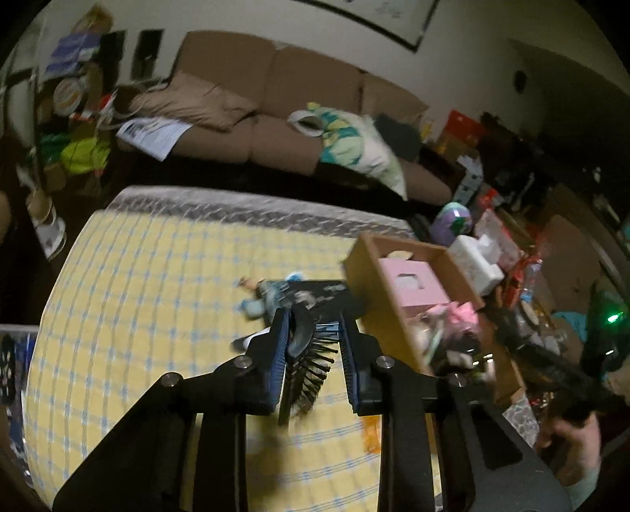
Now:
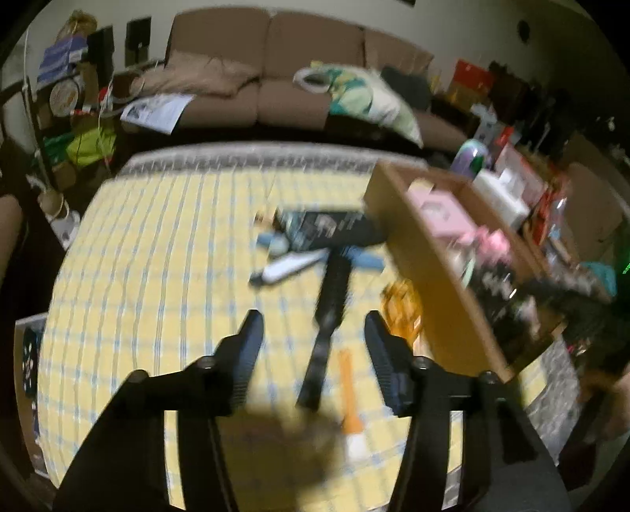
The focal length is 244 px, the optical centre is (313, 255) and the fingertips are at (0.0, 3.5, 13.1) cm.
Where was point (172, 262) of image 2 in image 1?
[160, 315]
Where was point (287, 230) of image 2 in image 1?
[270, 302]
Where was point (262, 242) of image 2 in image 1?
[244, 307]
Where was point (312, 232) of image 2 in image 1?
[292, 305]
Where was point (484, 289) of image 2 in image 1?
[447, 361]
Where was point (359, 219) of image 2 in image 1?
[338, 290]
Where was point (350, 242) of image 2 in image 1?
[327, 317]
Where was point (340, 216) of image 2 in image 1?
[320, 289]
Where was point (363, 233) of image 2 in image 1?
[340, 304]
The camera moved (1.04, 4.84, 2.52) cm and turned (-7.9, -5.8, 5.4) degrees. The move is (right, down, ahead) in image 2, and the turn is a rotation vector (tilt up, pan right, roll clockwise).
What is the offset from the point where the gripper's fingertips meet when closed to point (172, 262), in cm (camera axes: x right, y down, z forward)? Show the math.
Same point in image 1: (160, 315)
Lens distortion: too large to triangulate
Depth by eye ≈ 26.5 cm
Right of the camera ≈ -17.3 cm
Down from the camera ≈ 0.9 cm
From the fingertips = (right, down, depth) - fingertips = (-17.3, 0.9, 26.5) - (0.0, 3.5, 13.1) = (-17.3, -2.6, 13.4) cm
If I closed now, would that point be between the fingertips? no
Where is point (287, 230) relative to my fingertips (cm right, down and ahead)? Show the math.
Same point in image 1: (270, 302)
Lens distortion: small
Corrected for the turn = (270, 302) rotated by (7.9, 5.8, -5.4) degrees = (299, 270)
Shift in y = 270 - 230 = 40 px
Pixels from centre = 270 - 255 = 15 px
Depth = (focal length * move down - pixels from centre * move ahead) / shift = (244 * 4.84 - 15 * 2.52) / 40 = (1180.96 - 37.8) / 40 = 1143.16 / 40 = 28.6 cm
Right of the camera = (x - centre x) * depth / focal length = (287 - 313) * 28.6 / 244 = -3.0 cm
Down from the camera = (y - centre y) * depth / focal length = (230 - 255) * 28.6 / 244 = -2.9 cm
From the fingertips = (right, down, depth) - fingertips = (-3.0, -2.9, 28.6) - (0.0, 3.5, 13.1) = (-3.0, -6.4, 15.5) cm
If I closed now, would that point be between the fingertips? no
